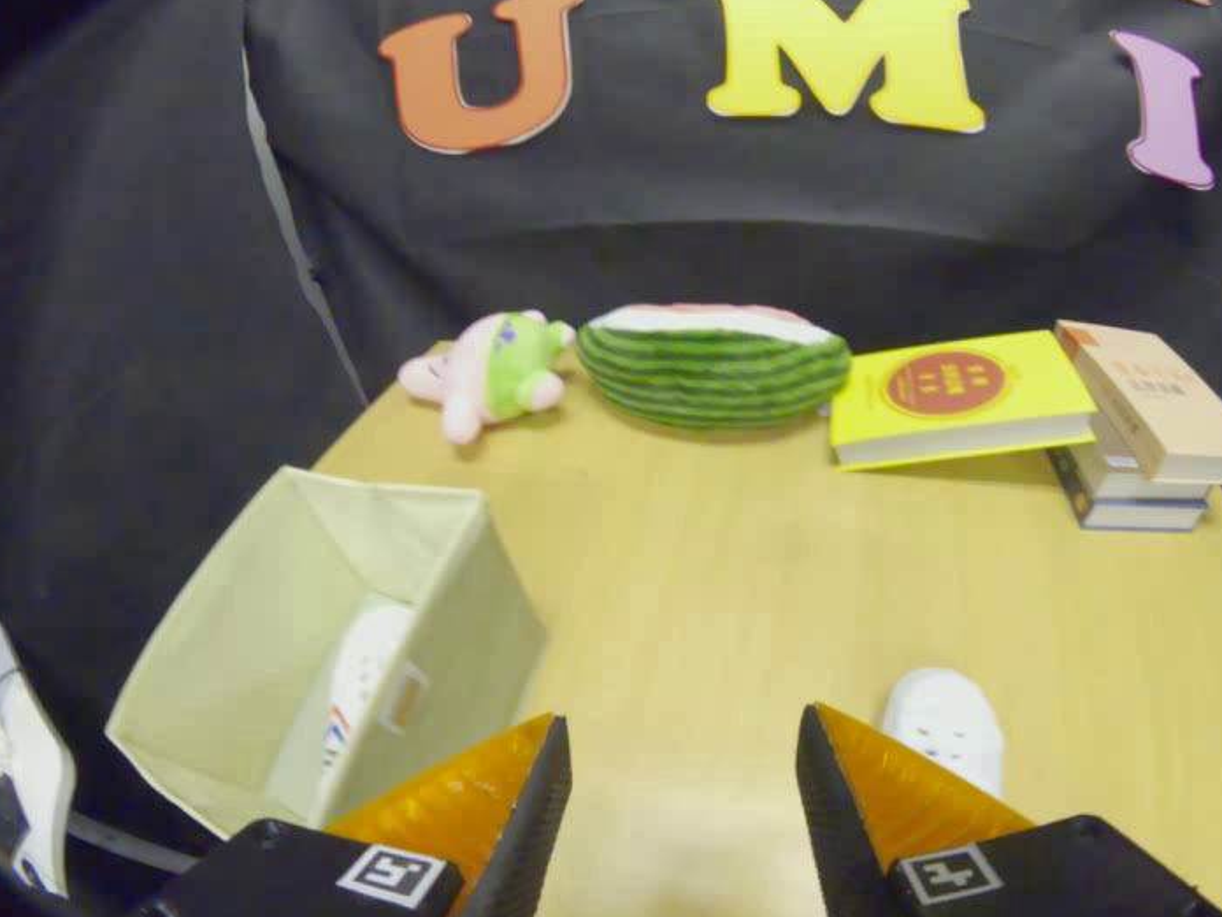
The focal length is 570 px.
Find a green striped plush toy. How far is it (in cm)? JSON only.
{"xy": [694, 366], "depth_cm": 53.6}
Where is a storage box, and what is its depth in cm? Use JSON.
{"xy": [334, 541], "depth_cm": 41.5}
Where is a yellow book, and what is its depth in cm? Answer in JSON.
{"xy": [975, 396], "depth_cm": 51.0}
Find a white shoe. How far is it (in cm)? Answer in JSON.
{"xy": [934, 717], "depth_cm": 31.1}
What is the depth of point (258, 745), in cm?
31.4
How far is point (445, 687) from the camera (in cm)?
29.3
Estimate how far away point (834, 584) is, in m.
0.449
